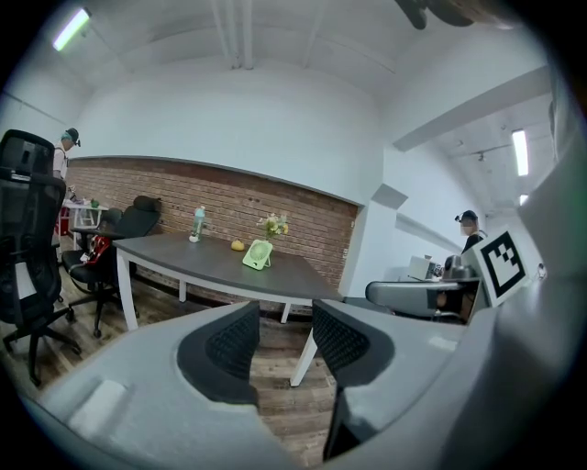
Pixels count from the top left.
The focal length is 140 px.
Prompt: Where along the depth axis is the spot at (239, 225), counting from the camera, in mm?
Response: about 1294 millimeters

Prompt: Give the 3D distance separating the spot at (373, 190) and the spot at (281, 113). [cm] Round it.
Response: about 123 centimeters

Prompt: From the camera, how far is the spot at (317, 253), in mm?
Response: about 1445 millimeters

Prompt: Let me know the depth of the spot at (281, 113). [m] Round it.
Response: about 1.15 meters

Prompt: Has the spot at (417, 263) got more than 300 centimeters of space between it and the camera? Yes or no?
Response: no

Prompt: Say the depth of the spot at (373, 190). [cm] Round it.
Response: about 127 centimeters

